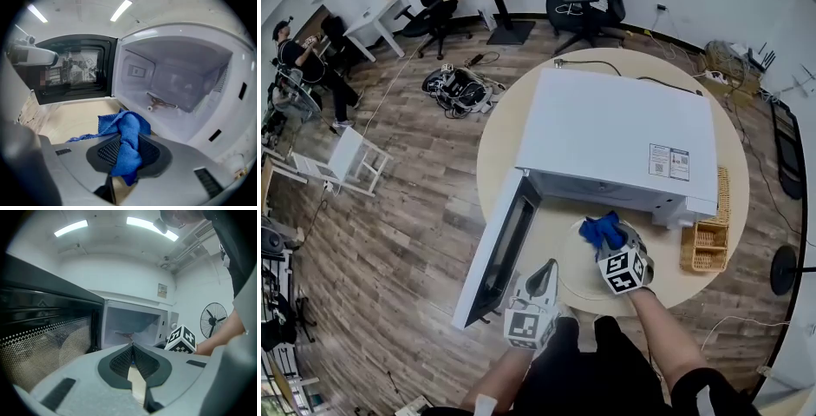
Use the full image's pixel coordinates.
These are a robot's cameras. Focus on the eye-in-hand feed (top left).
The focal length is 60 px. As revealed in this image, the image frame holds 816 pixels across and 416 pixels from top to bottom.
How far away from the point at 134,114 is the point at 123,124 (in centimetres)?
2.7

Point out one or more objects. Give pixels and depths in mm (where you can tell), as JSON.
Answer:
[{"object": "roller ring", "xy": [160, 103]}, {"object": "cloth", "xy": [127, 134], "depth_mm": 97}]

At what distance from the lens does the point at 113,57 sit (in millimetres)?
187

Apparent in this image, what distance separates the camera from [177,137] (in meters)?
0.10

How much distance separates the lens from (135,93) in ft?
0.95

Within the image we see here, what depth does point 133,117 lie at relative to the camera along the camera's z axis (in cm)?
10.4

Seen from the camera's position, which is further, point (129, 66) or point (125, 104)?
point (129, 66)

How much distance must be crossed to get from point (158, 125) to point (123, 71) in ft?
0.76

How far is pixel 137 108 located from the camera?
18.2cm

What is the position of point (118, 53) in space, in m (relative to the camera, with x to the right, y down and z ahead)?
(-0.040, -0.183, 0.182)

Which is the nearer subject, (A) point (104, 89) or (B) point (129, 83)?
(A) point (104, 89)

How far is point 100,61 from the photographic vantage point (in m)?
0.19

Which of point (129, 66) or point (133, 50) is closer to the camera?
point (133, 50)

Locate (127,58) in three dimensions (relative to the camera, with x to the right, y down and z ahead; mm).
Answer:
(-7, -185, 217)

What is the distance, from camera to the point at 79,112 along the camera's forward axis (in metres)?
0.17

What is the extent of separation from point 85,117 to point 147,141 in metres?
0.18

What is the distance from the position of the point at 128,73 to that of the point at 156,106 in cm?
20.5

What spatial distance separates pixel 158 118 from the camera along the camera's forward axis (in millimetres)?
145
